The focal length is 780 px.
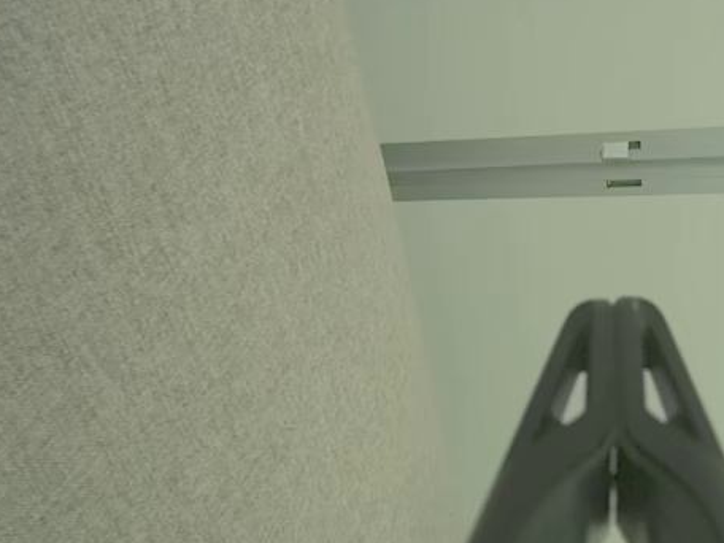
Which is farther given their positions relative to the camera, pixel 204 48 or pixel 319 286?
pixel 319 286

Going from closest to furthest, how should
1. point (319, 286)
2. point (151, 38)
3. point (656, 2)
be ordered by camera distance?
point (151, 38) < point (319, 286) < point (656, 2)

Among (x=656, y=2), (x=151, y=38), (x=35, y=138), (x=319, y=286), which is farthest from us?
(x=656, y=2)

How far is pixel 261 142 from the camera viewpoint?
0.960 ft

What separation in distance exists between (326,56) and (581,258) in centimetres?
48.7

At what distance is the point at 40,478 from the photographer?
197 mm

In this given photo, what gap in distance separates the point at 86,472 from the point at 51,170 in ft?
0.236

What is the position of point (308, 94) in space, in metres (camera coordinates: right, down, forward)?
(-0.020, -0.071, 0.331)

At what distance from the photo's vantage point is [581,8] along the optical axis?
0.651 meters

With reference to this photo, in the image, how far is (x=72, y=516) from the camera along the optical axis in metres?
0.205

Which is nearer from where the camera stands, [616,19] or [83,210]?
[83,210]

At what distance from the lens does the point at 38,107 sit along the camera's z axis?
0.200m

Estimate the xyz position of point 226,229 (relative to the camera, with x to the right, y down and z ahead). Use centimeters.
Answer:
(-4.1, -1.3, 26.8)

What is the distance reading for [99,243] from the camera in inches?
8.52

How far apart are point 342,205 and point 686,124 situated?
0.447 meters

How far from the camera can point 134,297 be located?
0.227 m

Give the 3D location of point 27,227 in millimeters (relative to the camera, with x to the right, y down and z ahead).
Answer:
(-71, -9, 196)

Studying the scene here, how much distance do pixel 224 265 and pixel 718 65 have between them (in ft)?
1.758

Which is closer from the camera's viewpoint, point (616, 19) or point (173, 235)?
point (173, 235)

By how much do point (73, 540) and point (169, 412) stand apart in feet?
0.143

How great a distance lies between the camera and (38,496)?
196 mm

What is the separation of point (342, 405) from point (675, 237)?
50.4cm

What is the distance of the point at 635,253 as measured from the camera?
2.470 ft
